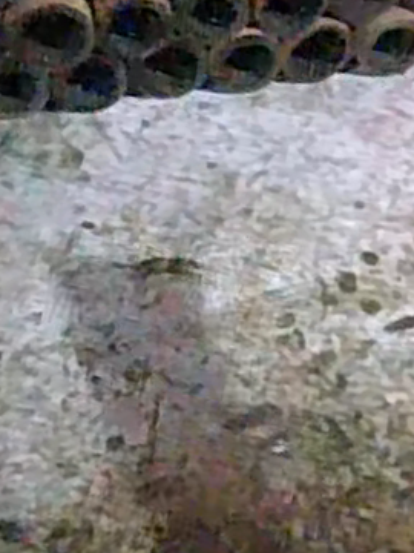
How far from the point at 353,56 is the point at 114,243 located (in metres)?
0.24

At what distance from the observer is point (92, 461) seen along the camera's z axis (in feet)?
1.84

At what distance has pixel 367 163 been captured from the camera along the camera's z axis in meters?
0.71

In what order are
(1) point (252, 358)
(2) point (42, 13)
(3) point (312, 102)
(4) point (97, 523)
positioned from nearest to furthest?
(4) point (97, 523) → (1) point (252, 358) → (2) point (42, 13) → (3) point (312, 102)

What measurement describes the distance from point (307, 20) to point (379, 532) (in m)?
0.36

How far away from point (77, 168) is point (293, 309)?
181mm

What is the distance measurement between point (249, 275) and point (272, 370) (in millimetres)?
70

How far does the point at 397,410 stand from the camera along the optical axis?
593mm

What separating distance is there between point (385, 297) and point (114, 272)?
16.6 centimetres

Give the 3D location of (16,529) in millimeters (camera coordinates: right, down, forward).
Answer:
(-96, 125, 536)

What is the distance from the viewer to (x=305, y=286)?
2.123ft

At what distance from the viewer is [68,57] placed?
2.326 feet

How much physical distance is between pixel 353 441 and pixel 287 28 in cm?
30.7

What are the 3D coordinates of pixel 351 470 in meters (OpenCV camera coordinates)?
(0.076, 0.101, 0.569)

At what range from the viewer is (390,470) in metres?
0.57

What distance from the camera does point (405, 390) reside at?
1.970 ft

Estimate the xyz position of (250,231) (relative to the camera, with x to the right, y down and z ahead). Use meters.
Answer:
(0.028, -0.029, 0.673)

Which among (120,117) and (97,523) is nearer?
(97,523)

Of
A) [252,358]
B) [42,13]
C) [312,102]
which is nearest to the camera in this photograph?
[252,358]

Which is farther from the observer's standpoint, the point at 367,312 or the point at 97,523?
the point at 367,312

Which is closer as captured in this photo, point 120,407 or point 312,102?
point 120,407

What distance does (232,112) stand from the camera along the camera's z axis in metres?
0.75

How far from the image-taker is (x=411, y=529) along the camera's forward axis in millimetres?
547
